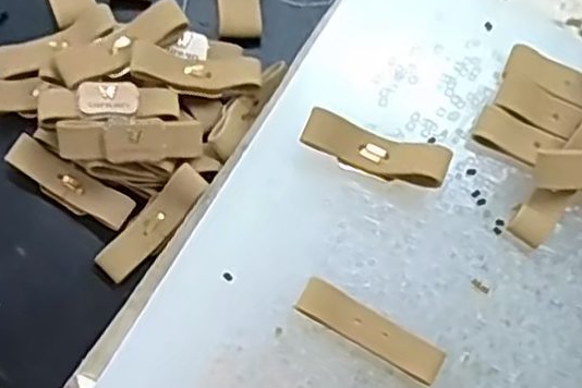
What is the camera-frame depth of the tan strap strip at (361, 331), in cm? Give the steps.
Opposite edges: (302, 291), (438, 371)
Real span parallel to the image plane ≈ 6.3 cm
Span in pixels = √((438 - 302)² + (371 - 291)²) = 158 px
Focal length ≈ 750 px
Depth = focal length · real span / span in pixels = 750 · 6.3 / 158 = 29.9 cm
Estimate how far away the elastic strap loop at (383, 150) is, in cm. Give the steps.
Opposite edges: (302, 129), (447, 173)
Real span parallel to the image plane ≈ 6.1 cm
Span in pixels = √((447 - 302)² + (173 - 129)²) = 152 px
Depth = focal length · real span / span in pixels = 750 · 6.1 / 152 = 30.1 cm
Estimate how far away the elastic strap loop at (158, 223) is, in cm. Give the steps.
Opposite edges: (201, 174), (107, 276)
Real span parallel to the image plane ≈ 6.2 cm
Span in pixels = √((201 - 107)² + (276 - 174)²) = 139 px
Depth = focal length · real span / span in pixels = 750 · 6.2 / 139 = 33.5 cm
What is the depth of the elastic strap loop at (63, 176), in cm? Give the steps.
Opposite edges: (10, 147), (127, 220)
Real span parallel to the image plane ≈ 6.3 cm
Span in pixels = √((127 - 10)² + (220 - 147)²) = 138 px
Depth = focal length · real span / span in pixels = 750 · 6.3 / 138 = 34.2 cm
